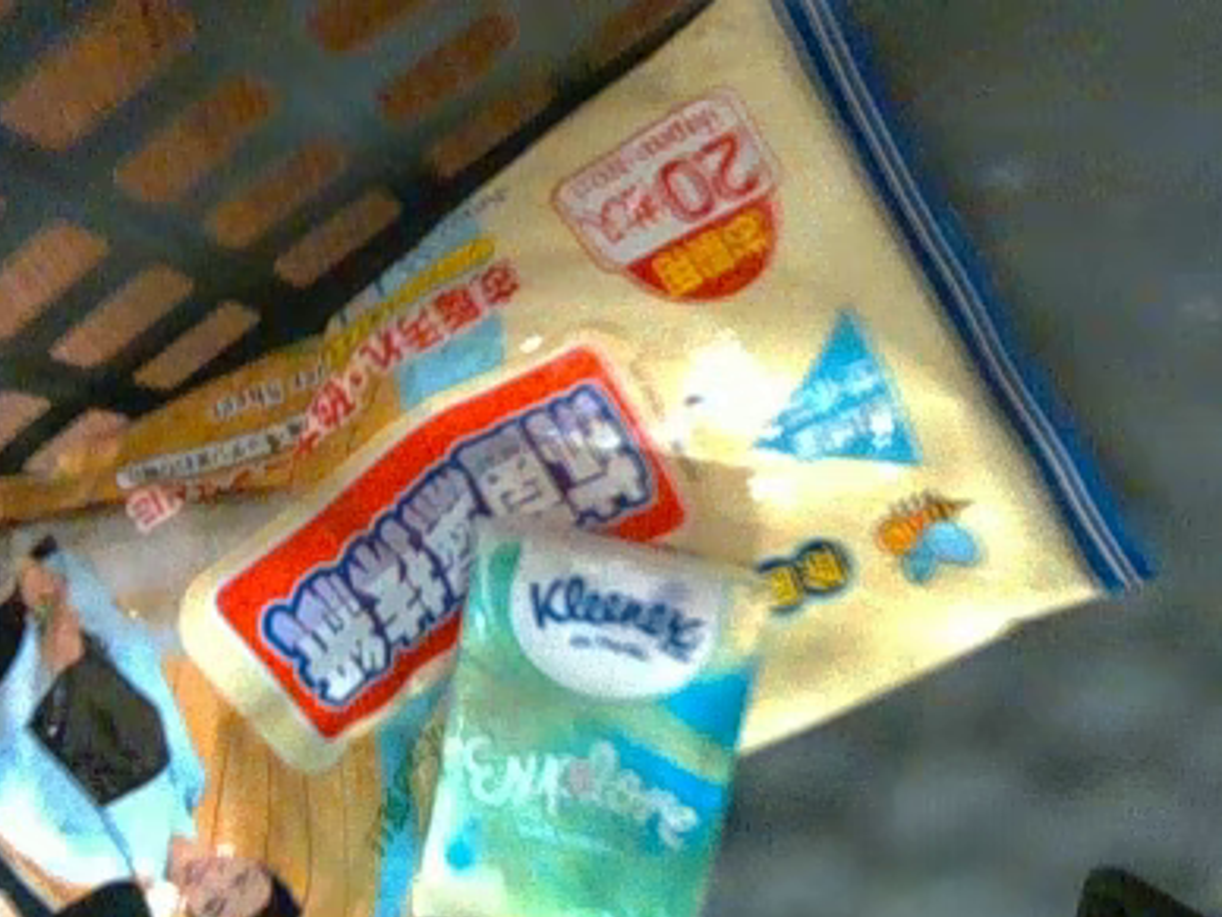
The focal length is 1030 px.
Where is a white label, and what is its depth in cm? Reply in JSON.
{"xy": [615, 619], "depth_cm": 17.4}
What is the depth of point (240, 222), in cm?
17.6
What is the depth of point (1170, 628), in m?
0.207
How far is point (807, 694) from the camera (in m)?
0.203
